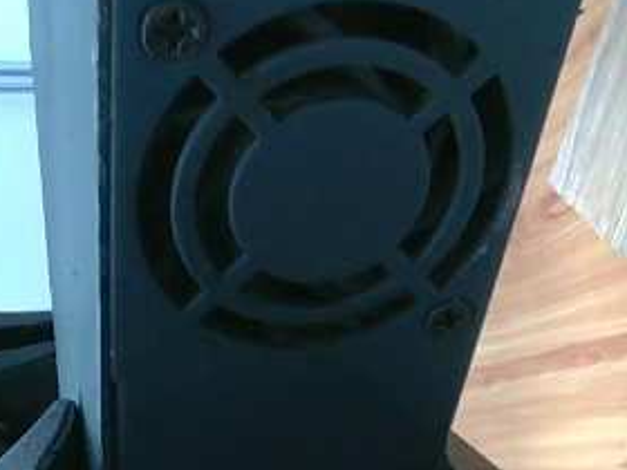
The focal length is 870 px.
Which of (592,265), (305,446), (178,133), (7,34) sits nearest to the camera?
(178,133)

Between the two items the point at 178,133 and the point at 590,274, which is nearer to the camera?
the point at 178,133

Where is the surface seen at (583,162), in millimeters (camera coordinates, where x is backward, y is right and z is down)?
(-503, 152, -41)

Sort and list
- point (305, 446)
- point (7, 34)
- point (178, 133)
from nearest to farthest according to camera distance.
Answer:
1. point (178, 133)
2. point (305, 446)
3. point (7, 34)

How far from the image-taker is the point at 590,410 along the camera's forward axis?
52.0cm

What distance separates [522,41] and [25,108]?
1097 mm

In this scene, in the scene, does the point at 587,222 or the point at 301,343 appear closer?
the point at 301,343

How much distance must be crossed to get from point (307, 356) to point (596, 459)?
0.47 meters

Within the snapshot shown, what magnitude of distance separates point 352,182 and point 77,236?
0.03 meters

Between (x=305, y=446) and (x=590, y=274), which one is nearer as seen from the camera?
(x=305, y=446)

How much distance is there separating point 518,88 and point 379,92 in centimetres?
1.3

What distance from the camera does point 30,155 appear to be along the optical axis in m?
1.08

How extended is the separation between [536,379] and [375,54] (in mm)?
529

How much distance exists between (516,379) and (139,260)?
54.5 cm

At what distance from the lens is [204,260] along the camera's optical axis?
7.9cm

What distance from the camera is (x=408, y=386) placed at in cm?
9.7

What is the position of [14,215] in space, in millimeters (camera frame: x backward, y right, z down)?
(-1055, -369, -23)

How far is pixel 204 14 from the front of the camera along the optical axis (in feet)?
0.22

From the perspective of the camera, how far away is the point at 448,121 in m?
0.08

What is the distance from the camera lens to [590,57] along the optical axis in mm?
512

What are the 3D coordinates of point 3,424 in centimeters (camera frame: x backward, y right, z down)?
(-35.1, -13.0, 7.9)

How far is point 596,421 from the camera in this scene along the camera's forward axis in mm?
514

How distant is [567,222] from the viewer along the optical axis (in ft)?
1.76
